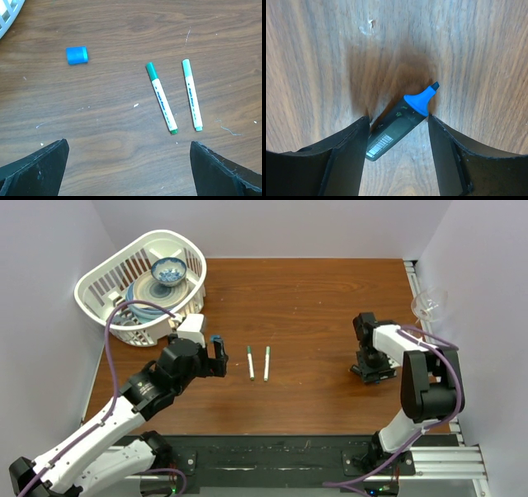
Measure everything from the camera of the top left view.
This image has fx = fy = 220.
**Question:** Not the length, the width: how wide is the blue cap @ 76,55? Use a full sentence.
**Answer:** The real-world width of the blue cap @ 76,55 is close to 3.1 cm.

